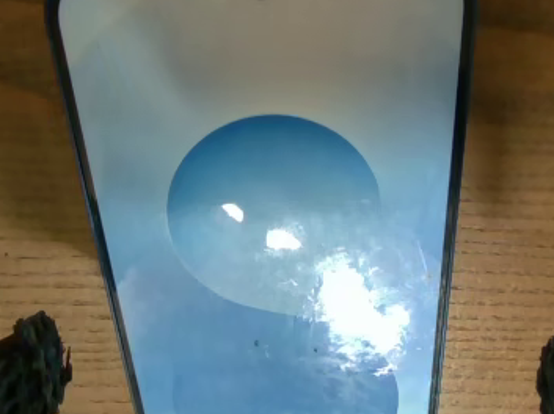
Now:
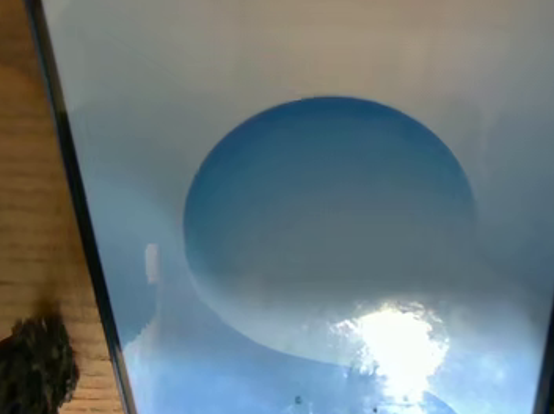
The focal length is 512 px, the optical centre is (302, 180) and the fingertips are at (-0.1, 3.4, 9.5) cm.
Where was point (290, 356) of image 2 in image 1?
[249, 308]
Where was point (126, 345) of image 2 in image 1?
[124, 303]
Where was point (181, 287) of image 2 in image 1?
[166, 255]
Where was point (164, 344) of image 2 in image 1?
[152, 300]
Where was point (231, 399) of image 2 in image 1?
[205, 342]
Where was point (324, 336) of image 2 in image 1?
[274, 292]
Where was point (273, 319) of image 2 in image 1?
[237, 279]
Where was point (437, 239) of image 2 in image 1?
[353, 216]
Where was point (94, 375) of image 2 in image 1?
[97, 331]
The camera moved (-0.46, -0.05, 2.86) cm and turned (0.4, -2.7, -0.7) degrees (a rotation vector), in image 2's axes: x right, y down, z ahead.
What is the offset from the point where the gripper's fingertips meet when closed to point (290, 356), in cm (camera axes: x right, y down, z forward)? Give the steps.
In image 1: (249, 308)
Lens distortion: small
Corrected for the turn = (249, 308) rotated by (-0.4, 2.7, 0.7) degrees = (272, 311)
Disparity in y = 311 - 356 = -45 px
Pixels from centre = 311 - 180 = 131 px
Depth = (focal length × move down - pixels from centre × move ahead) / disparity = (512 × (-0.05) - 131 × 2.86) / (-45) = (-25.6 - 374.66) / (-45) = -400.26 / (-45) = 8.9 cm
Right of the camera = (x - centre x) × depth / focal length = (290 - 302) × 8.9 / 512 = -0.2 cm
Down from the camera = (y - centre y) × depth / focal length = (356 - 180) × 8.9 / 512 = 3.1 cm
From the fingertips = (right, down, depth) - fingertips = (-0.2, 3.1, 8.9) - (-0.1, 3.4, 9.5) = (-0.1, -0.3, -0.6) cm
Between the fingers? yes
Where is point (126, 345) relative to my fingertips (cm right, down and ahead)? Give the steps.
In image 1: (124, 303)
Lens distortion: small
Corrected for the turn = (124, 303) rotated by (-0.4, 2.7, 0.7) degrees = (149, 303)
Disparity in y = 303 - 345 = -42 px
Pixels from centre = 303 - 180 = 123 px
Depth = (focal length × move down - pixels from centre × move ahead) / disparity = (512 × (-0.05) - 123 × 2.86) / (-42) = (-25.6 - 351.78) / (-42) = -377.38 / (-42) = 9.0 cm
Right of the camera = (x - centre x) × depth / focal length = (126 - 302) × 9.0 / 512 = -3.1 cm
Down from the camera = (y - centre y) × depth / focal length = (345 - 180) × 9.0 / 512 = 2.9 cm
From the fingertips = (right, down, depth) - fingertips = (-3.1, 2.9, 9.0) - (-0.1, 3.4, 9.5) = (-3.0, -0.5, -0.5) cm
Between the fingers? maybe
